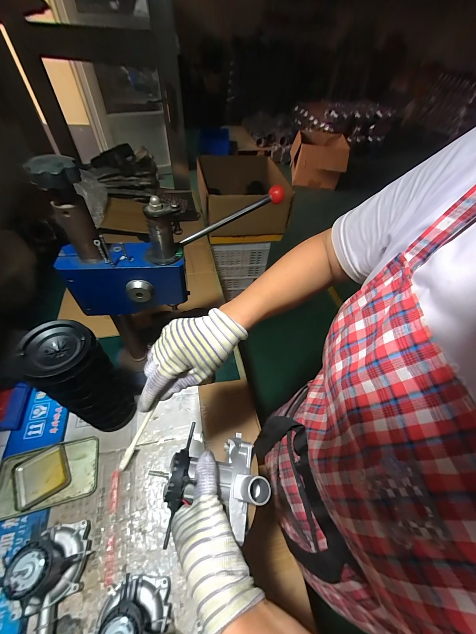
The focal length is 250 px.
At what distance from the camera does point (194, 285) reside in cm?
95.3

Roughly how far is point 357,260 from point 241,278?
1.229m

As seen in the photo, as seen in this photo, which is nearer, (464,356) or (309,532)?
(464,356)

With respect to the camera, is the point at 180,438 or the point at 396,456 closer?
the point at 396,456

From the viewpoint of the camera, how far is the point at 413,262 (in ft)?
0.671

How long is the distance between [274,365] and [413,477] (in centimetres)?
142.3

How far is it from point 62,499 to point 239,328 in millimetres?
550

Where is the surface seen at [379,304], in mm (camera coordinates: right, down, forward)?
(124, -11, 219)

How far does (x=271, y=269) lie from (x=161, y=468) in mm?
509

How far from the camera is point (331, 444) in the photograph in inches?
9.01

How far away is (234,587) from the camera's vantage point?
0.723ft

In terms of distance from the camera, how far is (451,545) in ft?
0.422

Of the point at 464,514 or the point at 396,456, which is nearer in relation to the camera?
the point at 464,514

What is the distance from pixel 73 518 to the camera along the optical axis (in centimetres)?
49.9

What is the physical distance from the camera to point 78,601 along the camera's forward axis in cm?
43.3

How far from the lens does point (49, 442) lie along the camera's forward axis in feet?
1.904

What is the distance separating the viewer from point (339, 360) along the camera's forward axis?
236mm

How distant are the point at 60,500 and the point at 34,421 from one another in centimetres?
20.0

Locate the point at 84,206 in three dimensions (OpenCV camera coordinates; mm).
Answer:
(-226, -163, 368)

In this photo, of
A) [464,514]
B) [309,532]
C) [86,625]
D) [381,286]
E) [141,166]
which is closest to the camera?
[464,514]

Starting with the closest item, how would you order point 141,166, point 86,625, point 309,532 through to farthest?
point 309,532
point 86,625
point 141,166

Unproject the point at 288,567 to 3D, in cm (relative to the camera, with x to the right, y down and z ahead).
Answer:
(9.8, 48.4, 48.0)

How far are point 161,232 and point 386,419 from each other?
370 millimetres
